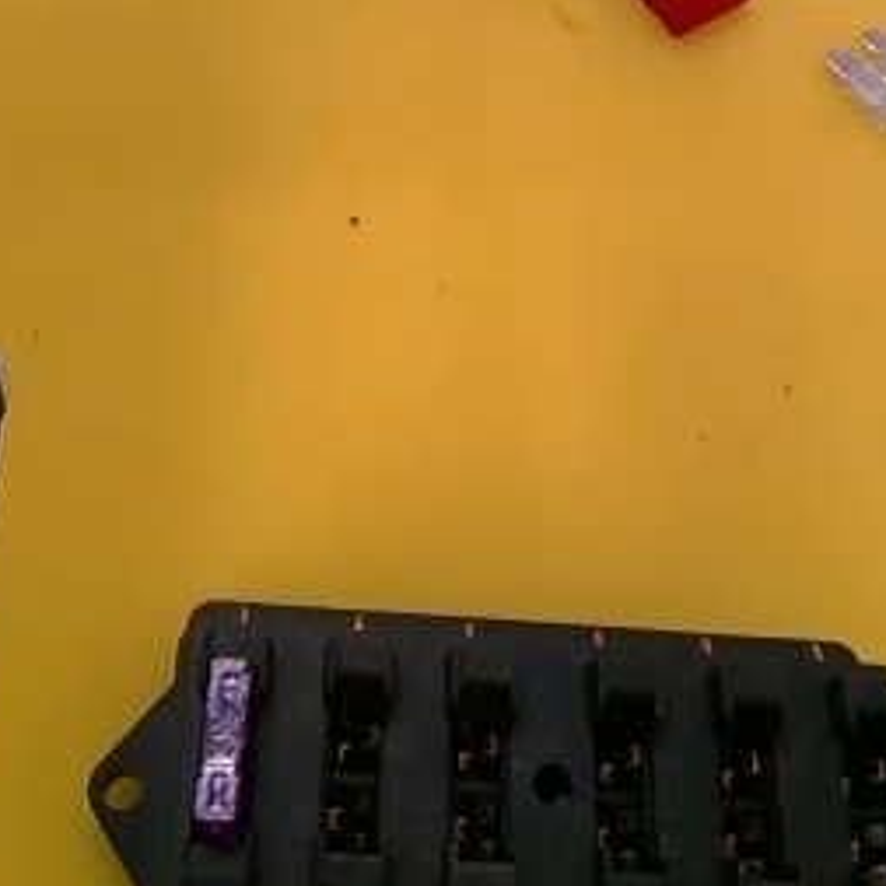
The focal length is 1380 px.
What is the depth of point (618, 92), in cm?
24.4
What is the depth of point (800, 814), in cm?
15.6
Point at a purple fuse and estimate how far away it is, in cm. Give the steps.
Location: (225, 744)
Endpoints: (217, 845), (229, 660)
Apparent size = √((229 - 217)² + (845 - 660)²) = 185 px
Actual size ≈ 2.0 cm
Distance = focal length × actual size / apparent size = 1380 × 2.0 / 185 = 14.9 cm
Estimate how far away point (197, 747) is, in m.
0.16
